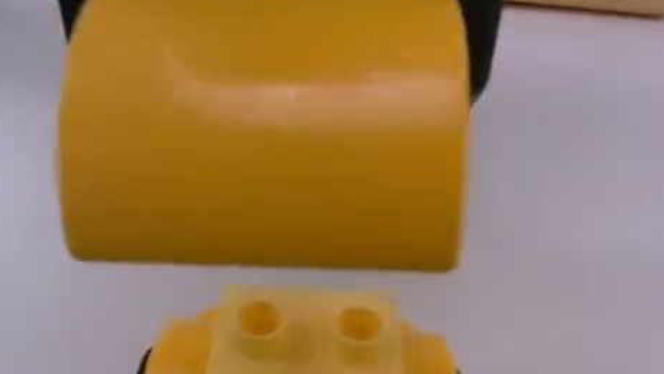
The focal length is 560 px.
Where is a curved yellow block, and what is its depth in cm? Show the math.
Location: (249, 123)
Edge pixels: (60, 117), (465, 129)
Span in pixels = √((465 − 60)² + (129 − 117)²) = 405 px
Actual span ≈ 3.3 cm
Distance = focal length × actual span / span in pixels = 560 × 3.3 / 405 = 4.6 cm
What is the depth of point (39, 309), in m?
0.15
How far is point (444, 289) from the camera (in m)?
0.16
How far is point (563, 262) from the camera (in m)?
0.18
